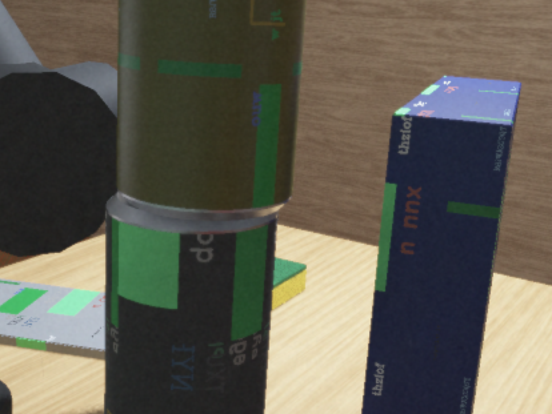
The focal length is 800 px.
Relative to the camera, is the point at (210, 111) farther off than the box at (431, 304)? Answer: No.
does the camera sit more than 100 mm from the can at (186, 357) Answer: Yes.
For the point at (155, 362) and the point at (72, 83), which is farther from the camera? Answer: The point at (72, 83).
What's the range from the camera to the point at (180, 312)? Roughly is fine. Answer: About 283 mm.
